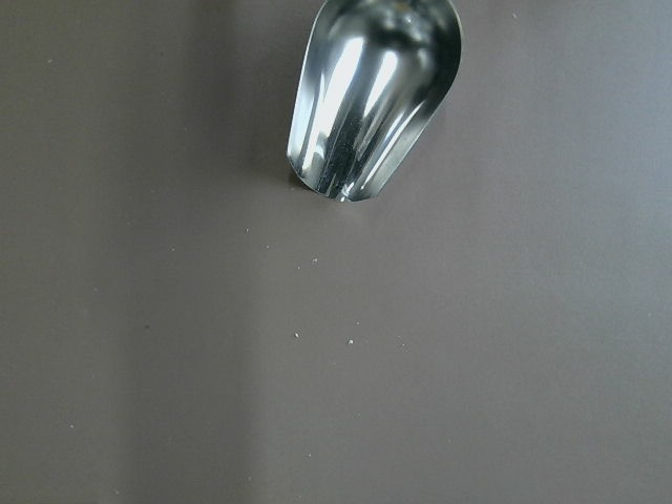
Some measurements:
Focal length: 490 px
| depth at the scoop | 32.4 cm |
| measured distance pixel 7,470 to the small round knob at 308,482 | Small round knob not visible |
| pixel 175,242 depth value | 34.5 cm |
